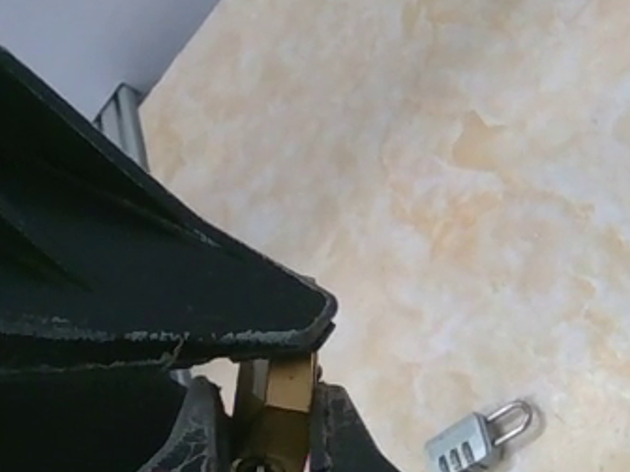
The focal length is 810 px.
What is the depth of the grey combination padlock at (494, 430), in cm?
34.7
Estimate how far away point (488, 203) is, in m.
0.394
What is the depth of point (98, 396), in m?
0.154
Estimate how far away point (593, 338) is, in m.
0.331
